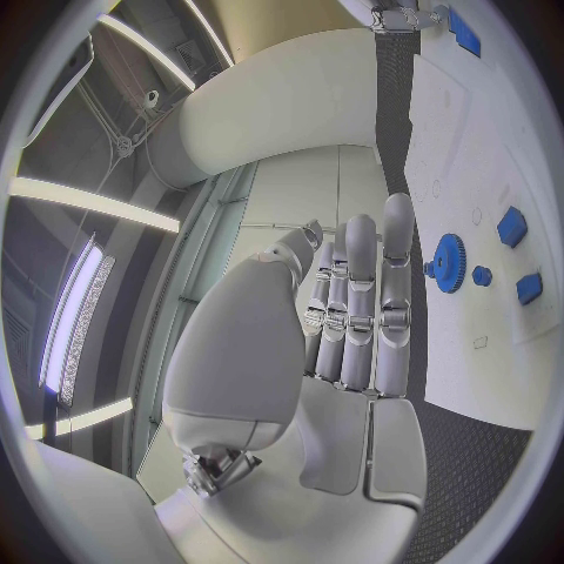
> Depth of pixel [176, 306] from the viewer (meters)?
Around 1.682 meters.
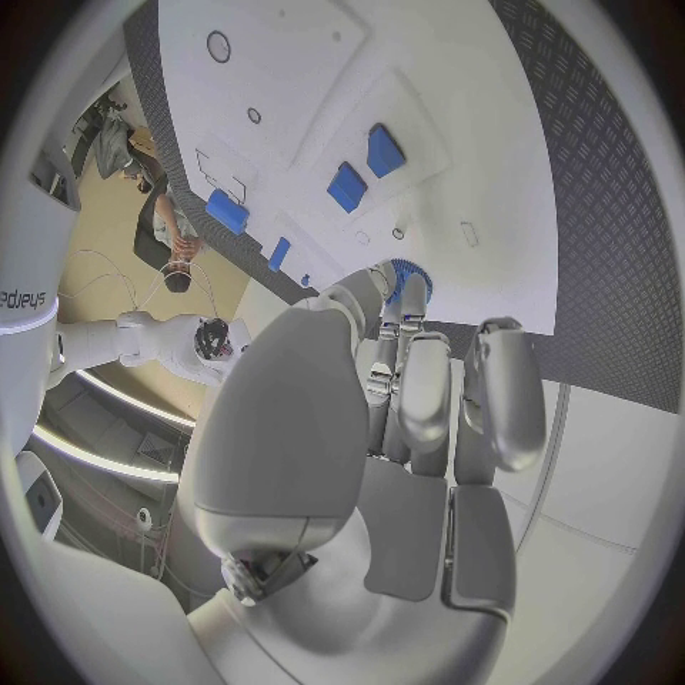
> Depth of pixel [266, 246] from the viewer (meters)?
Around 0.294 meters.
